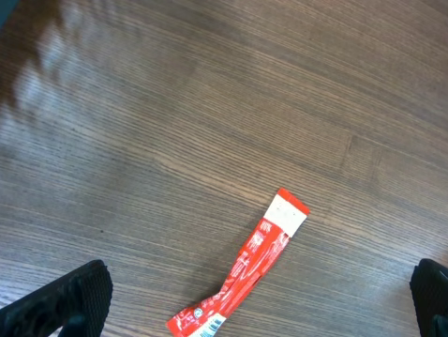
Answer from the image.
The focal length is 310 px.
Input: wrist cam: the white barcode label near (x=217, y=319) above or below the jaws' center line, how far
Answer in millimeters. Roughly is fine.
Output: down by 141
Input: Break down the path from the hand to the red packet into its three gripper-frame parts. Answer in millimeters. Roughly is fine.
Output: left by 51, then down by 142, then forward by 91
Input: Camera view: the white barcode label near (x=217, y=319) left or right of the gripper?
Output: left
